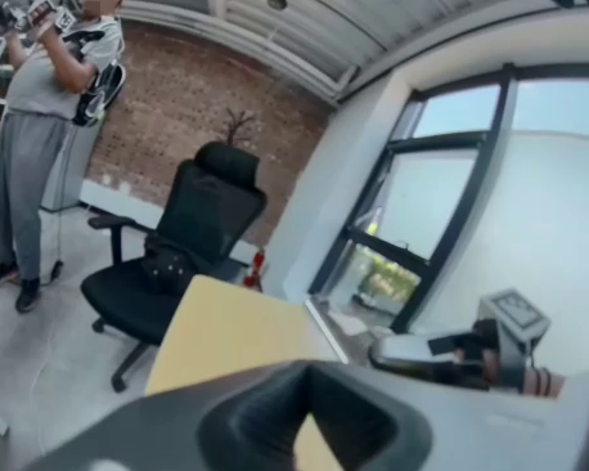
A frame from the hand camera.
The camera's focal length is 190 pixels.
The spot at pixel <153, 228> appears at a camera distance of 2.27 meters.
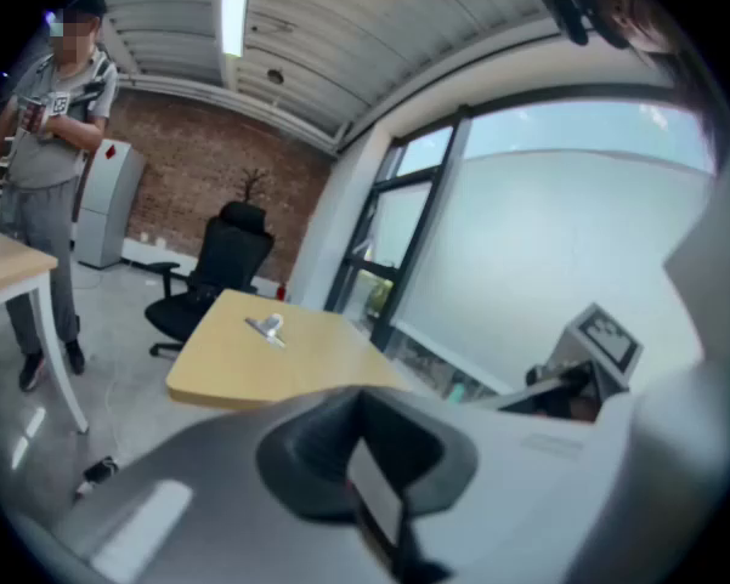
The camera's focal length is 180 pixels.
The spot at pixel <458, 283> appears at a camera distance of 1.01 meters.
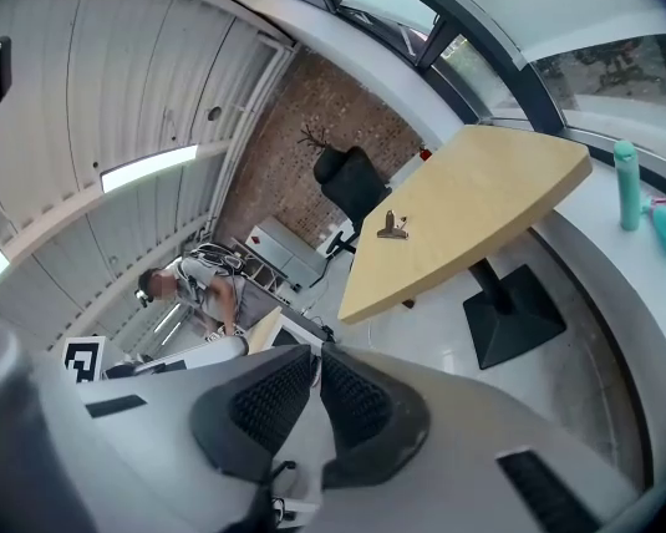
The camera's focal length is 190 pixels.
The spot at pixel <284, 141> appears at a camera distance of 2.58 meters.
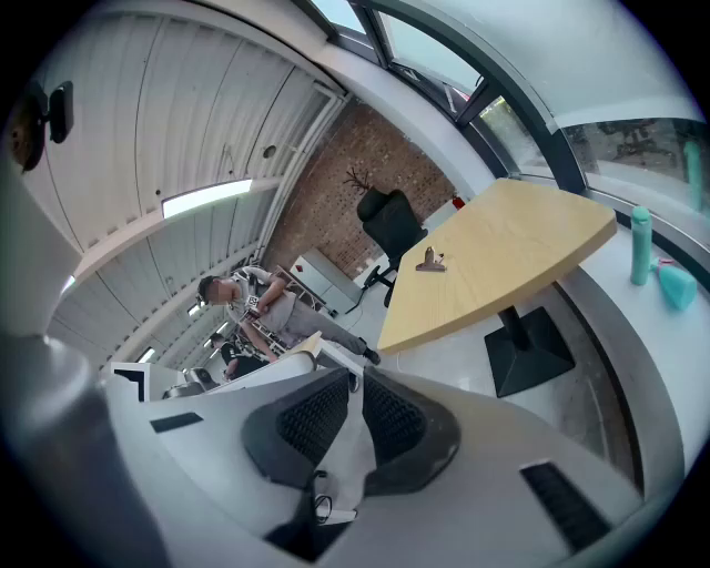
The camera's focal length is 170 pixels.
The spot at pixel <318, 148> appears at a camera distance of 2.42 meters.
